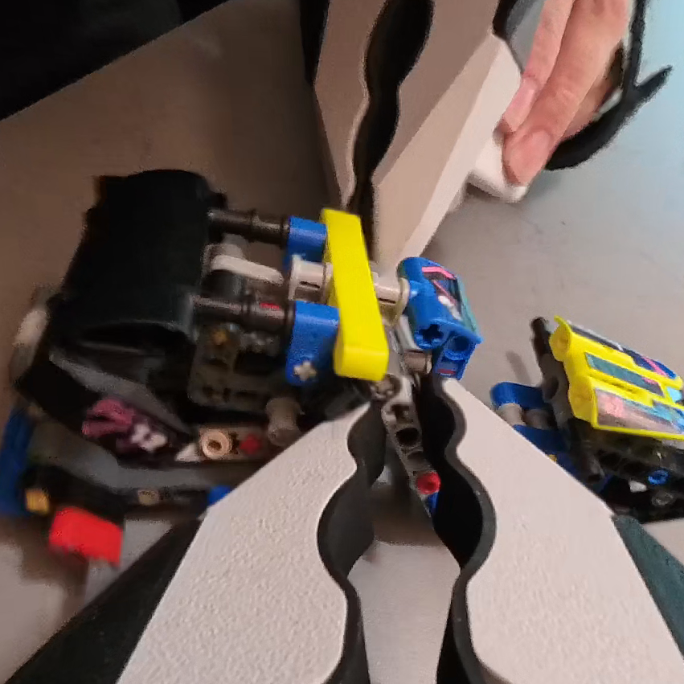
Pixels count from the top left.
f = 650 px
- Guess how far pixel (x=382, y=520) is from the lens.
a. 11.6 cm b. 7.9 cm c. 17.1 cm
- c.
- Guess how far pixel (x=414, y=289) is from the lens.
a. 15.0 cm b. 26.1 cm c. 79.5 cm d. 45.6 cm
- a.
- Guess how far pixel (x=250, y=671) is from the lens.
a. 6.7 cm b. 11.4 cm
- a.
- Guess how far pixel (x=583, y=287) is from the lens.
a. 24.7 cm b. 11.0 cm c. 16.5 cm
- a.
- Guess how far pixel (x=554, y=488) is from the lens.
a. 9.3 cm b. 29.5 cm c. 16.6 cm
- a.
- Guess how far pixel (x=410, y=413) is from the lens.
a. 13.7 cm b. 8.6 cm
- a.
